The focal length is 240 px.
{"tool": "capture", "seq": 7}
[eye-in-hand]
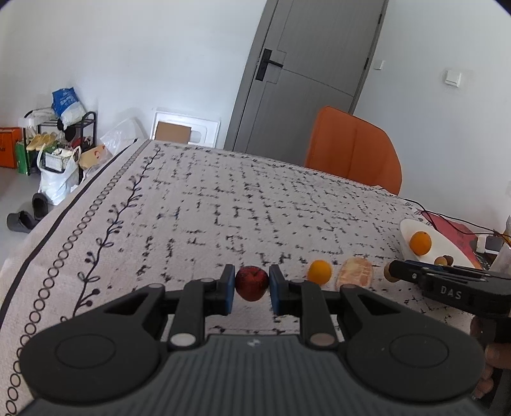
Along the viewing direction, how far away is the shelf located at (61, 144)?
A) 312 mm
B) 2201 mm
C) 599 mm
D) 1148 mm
D)
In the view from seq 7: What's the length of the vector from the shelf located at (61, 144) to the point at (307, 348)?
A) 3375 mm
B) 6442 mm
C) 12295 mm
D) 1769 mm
D)
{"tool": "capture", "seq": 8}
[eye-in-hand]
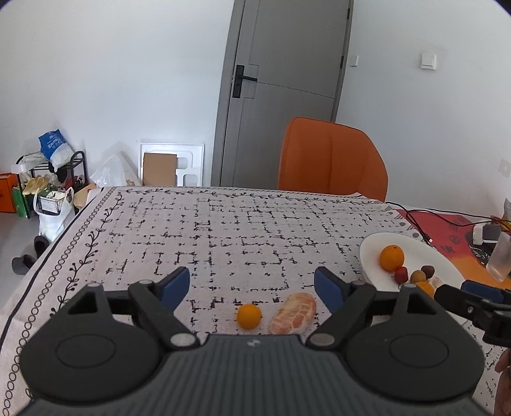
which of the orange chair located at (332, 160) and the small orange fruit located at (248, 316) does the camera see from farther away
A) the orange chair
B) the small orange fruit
A)
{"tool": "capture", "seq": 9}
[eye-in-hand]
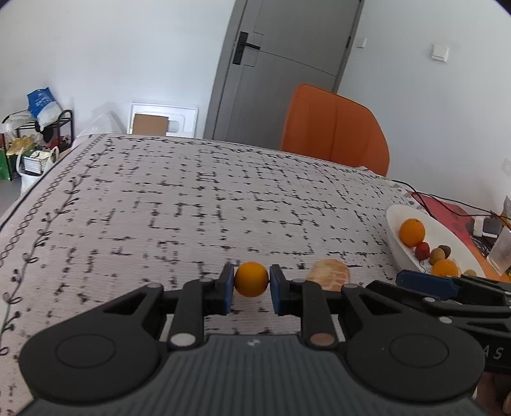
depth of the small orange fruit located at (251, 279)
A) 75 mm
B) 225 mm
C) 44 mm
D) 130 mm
D)
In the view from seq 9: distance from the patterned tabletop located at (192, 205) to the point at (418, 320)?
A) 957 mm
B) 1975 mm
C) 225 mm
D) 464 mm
C)
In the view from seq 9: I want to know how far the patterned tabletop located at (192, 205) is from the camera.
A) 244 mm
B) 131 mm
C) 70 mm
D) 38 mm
A)
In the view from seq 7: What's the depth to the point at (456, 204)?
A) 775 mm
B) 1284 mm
A)
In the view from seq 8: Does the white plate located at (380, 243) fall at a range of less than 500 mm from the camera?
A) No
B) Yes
B)
